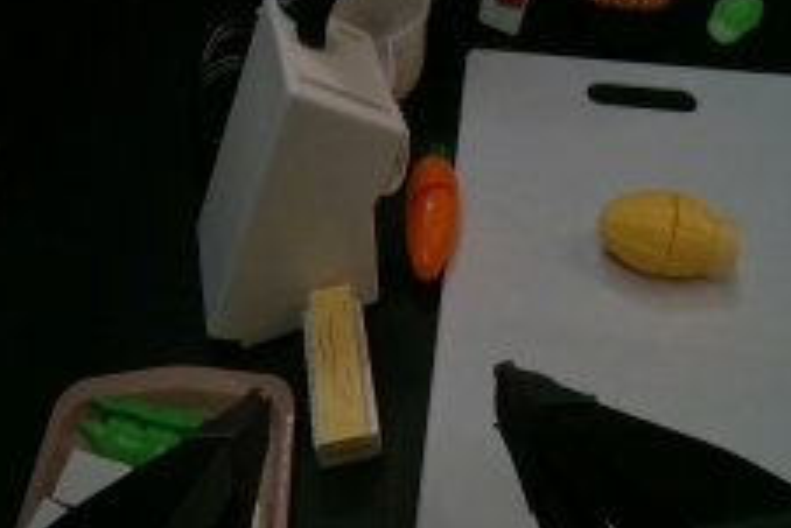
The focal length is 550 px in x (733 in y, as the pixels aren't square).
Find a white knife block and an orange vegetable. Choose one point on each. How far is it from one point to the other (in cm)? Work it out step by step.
White knife block: at (313, 141), depth ≈ 26.1 cm
Orange vegetable: at (432, 194), depth ≈ 35.2 cm
Offset in the image plane ≈ 6.6 cm
Depth offset = 35.2 - 26.1 = 9.1 cm
Straight-line distance = √(offset in the image plane² + depth offset²) = √(6.6² + 9.1²) = 11.2 cm
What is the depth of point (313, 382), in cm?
29.9
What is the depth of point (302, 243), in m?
0.298
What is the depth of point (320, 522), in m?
0.295
